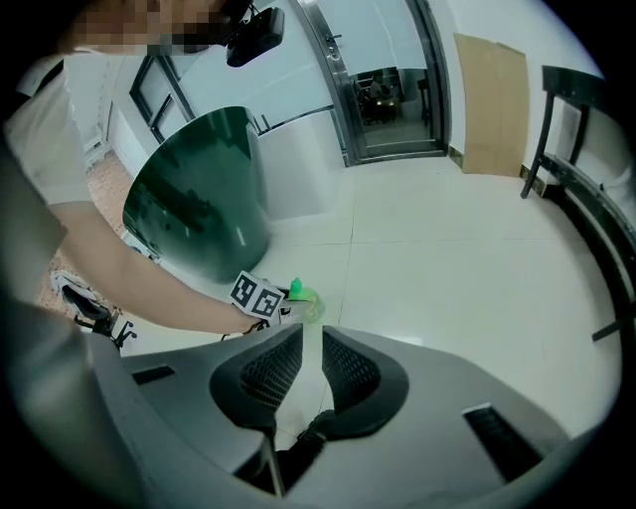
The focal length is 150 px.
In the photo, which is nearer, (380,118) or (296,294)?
(296,294)

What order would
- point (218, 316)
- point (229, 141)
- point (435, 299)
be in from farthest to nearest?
point (435, 299)
point (229, 141)
point (218, 316)

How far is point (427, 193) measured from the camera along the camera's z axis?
0.76 m

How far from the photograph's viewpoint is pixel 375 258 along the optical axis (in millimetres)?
627

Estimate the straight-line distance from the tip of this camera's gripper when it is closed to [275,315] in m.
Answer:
0.23

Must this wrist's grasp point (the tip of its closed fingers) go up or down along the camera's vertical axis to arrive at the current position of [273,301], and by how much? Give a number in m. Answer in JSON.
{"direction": "down", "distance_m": 0.047}

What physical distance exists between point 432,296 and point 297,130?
0.90 metres

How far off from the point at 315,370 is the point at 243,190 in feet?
2.22

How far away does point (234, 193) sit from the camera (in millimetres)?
460

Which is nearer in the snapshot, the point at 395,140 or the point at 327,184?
the point at 327,184

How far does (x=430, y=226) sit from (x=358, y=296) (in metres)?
0.50

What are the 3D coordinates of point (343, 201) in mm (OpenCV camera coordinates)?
(203, -354, 982)

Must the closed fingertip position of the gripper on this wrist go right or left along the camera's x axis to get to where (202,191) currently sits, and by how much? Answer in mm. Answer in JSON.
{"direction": "left", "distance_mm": 319}

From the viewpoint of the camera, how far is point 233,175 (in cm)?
42.4

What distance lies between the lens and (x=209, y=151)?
320 mm

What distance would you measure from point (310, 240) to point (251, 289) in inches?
23.58

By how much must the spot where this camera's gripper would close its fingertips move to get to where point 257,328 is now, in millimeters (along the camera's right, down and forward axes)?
(-123, 123, 212)

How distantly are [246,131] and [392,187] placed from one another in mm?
912

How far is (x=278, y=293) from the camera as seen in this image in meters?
0.30

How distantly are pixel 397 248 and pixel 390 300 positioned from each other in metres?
0.25

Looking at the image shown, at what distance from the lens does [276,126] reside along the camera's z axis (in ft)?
3.93

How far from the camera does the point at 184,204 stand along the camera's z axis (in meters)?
0.34

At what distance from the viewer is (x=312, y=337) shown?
0.51m

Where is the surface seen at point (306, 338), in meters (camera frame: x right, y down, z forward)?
(-0.026, 0.320, 0.519)

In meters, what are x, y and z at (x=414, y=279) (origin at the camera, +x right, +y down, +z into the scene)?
(0.387, 0.102, 0.506)

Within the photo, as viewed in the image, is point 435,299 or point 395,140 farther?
point 395,140

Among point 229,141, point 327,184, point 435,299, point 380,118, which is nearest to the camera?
point 229,141
